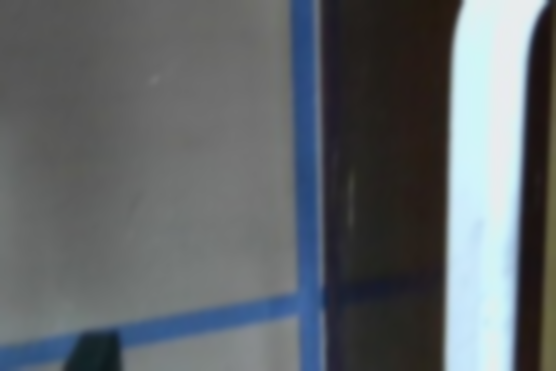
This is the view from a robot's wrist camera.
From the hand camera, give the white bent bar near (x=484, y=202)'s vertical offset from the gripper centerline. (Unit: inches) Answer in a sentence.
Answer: In the eye-in-hand camera, the up/down gap between the gripper's aim and the white bent bar near (x=484, y=202) is 1.0 in up.
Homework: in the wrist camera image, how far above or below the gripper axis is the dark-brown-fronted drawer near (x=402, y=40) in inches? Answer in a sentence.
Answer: The end-effector-frame vertical offset from the gripper line to the dark-brown-fronted drawer near (x=402, y=40) comes out to 1.6 in up.
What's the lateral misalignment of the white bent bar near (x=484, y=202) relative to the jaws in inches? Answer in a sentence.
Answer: The lateral move that lines the hand up with the white bent bar near (x=484, y=202) is 1.0 in to the right.
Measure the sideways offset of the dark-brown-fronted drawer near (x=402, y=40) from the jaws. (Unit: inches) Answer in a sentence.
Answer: Taken left-right from the claw, the dark-brown-fronted drawer near (x=402, y=40) is located 0.9 in to the right.
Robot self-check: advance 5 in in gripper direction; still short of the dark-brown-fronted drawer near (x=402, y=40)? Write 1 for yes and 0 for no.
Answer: 0
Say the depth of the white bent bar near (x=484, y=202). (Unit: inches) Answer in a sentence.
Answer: Seen from the camera, the white bent bar near (x=484, y=202) lies at a depth of 5.3 in.
